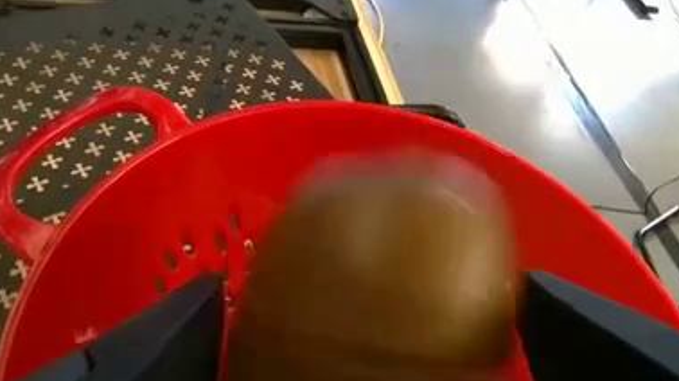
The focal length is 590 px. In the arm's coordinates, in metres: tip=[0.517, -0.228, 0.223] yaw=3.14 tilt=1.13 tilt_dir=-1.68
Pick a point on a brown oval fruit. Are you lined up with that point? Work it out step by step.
Brown oval fruit: at (372, 301)
Spot straight below the gripper: (383, 293)
Offset right in the picture ≈ -0.010 m
Offset up in the picture ≈ -0.018 m
Picture right, in the arm's axes = (cos(yaw), sin(yaw)) = (cos(3.14), sin(3.14)) = (-1.000, 0.002)
Picture up, in the arm's axes = (-sin(yaw), cos(yaw)) = (-0.002, -1.000)
Move = offset right × picture right + offset up × picture up = -0.010 × (-1.000, 0.002) + (-0.018) × (-0.002, -1.000) = (0.010, 0.018) m
Target = tip + move = (0.517, -0.228) + (0.010, 0.018) = (0.527, -0.210) m
Length of the move = √(0.010² + 0.018²) = 0.021 m
Lined up (within 0.02 m)? 0.021 ≥ 0.02, so no
